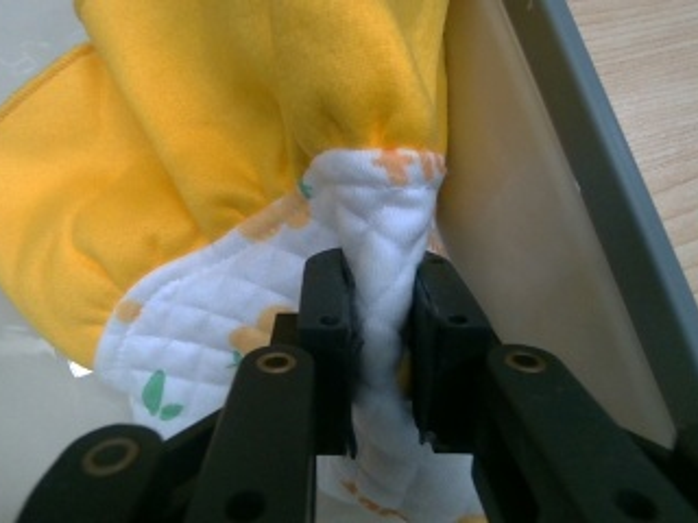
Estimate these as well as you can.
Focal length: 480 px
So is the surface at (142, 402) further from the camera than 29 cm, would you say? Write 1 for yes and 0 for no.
0
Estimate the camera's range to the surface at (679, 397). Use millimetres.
About 89 mm
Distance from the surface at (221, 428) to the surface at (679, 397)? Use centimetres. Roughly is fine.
About 8 cm
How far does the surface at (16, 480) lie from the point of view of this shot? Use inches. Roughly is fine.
About 6 in
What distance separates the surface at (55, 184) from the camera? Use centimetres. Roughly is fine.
About 13 cm
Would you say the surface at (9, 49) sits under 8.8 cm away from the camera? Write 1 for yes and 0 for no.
0
